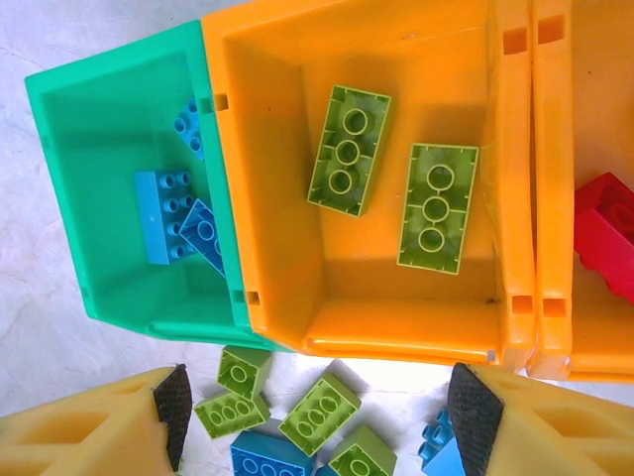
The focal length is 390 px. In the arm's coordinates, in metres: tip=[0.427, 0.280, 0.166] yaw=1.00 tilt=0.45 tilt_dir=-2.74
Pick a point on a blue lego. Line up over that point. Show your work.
Blue lego: pixel (263, 455)
Going straight down, the gripper lands at: (405, 259)
Gap right in the image ≈ -0.100 m
Gap up in the image ≈ -0.163 m
Image right, in the arm's axes = (cos(yaw), sin(yaw)) = (cos(1.00), sin(1.00)) = (0.540, 0.841)
Image up, in the arm's axes = (-sin(yaw), cos(yaw)) = (-0.841, 0.540)
Move = gap right × image right + gap up × image up = -0.100 × (0.540, 0.841) + (-0.163) × (-0.841, 0.540) = (0.083, -0.172) m
Target = tip + move = (0.427, 0.280) + (0.083, -0.172) = (0.510, 0.108) m
Length of the move = √(0.083² + (-0.172)²) = 0.191 m
Lined up before moving (within 0.02 m)? 0.191 ≥ 0.02, so no
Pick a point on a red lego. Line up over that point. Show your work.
Red lego: pixel (604, 202)
Going straight down, the gripper lands at: (405, 259)
Gap right in the image ≈ 0.084 m
Gap up in the image ≈ 0.032 m
Image right, in the arm's axes = (cos(yaw), sin(yaw)) = (cos(1.00), sin(1.00)) = (0.540, 0.841)
Image up, in the arm's axes = (-sin(yaw), cos(yaw)) = (-0.841, 0.540)
Move = gap right × image right + gap up × image up = 0.084 × (0.540, 0.841) + 0.032 × (-0.841, 0.540) = (0.018, 0.088) m
Target = tip + move = (0.427, 0.280) + (0.018, 0.088) = (0.445, 0.368) m
Length of the move = √(0.018² + 0.088²) = 0.090 m
Lined up before moving (within 0.02 m)? 0.090 ≥ 0.02, so no
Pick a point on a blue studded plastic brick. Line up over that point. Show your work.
Blue studded plastic brick: pixel (163, 197)
Going straight down, the gripper lands at: (405, 259)
Gap right in the image ≈ -0.157 m
Gap up in the image ≈ 0.029 m
Image right, in the arm's axes = (cos(yaw), sin(yaw)) = (cos(1.00), sin(1.00)) = (0.540, 0.841)
Image up, in the arm's axes = (-sin(yaw), cos(yaw)) = (-0.841, 0.540)
Move = gap right × image right + gap up × image up = -0.157 × (0.540, 0.841) + 0.029 × (-0.841, 0.540) = (-0.109, -0.116) m
Target = tip + move = (0.427, 0.280) + (-0.109, -0.116) = (0.318, 0.164) m
Length of the move = √((-0.109)² + (-0.116)²) = 0.159 m
Lined up before moving (within 0.02 m)? 0.159 ≥ 0.02, so no
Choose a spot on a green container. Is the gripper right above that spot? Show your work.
Green container: pixel (106, 108)
Going straight down, the gripper lands at: (405, 259)
Gap right in the image ≈ -0.187 m
Gap up in the image ≈ 0.086 m
Image right, in the arm's axes = (cos(yaw), sin(yaw)) = (cos(1.00), sin(1.00)) = (0.540, 0.841)
Image up, in the arm's axes = (-sin(yaw), cos(yaw)) = (-0.841, 0.540)
Move = gap right × image right + gap up × image up = -0.187 × (0.540, 0.841) + 0.086 × (-0.841, 0.540) = (-0.173, -0.111) m
Target = tip + move = (0.427, 0.280) + (-0.173, -0.111) = (0.254, 0.169) m
Length of the move = √((-0.173)² + (-0.111)²) = 0.206 m
Lined up (within 0.02 m)? 0.206 ≥ 0.02, so no
